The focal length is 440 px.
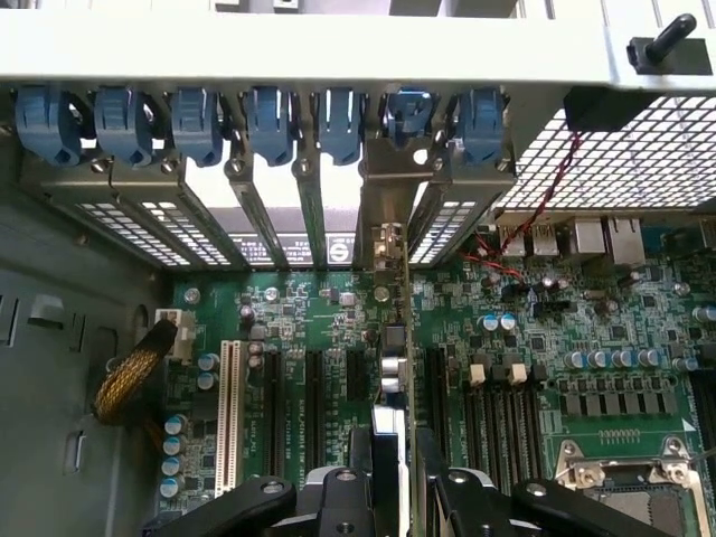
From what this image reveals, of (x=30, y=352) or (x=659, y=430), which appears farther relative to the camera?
(x=659, y=430)

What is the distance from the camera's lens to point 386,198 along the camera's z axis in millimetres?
149

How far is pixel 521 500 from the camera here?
0.298 ft

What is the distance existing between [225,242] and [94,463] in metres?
0.101

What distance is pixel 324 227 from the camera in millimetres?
179

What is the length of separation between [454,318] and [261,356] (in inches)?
4.06

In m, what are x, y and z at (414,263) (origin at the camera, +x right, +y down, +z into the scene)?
(0.030, -0.005, 0.230)

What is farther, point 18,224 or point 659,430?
point 659,430

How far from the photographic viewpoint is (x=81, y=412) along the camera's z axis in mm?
162

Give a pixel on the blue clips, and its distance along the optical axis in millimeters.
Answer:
(258, 118), 119 millimeters

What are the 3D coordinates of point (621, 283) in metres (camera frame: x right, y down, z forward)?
(0.147, 0.006, 0.243)

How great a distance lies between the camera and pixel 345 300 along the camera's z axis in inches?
9.25

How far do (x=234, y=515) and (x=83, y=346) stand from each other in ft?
0.377

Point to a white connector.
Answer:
[228, 414]

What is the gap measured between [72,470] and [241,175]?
12.3cm

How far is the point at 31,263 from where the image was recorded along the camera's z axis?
0.136m

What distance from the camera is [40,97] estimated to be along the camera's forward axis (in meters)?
0.114

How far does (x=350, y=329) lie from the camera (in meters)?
0.232

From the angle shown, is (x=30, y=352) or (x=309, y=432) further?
(x=309, y=432)
